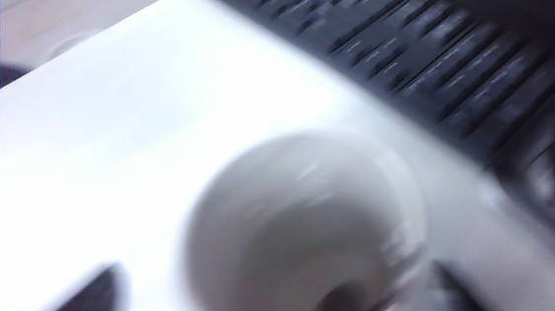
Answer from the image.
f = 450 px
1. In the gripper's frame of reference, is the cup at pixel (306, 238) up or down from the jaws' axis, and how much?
7.7 cm down
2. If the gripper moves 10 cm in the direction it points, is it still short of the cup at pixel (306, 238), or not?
No
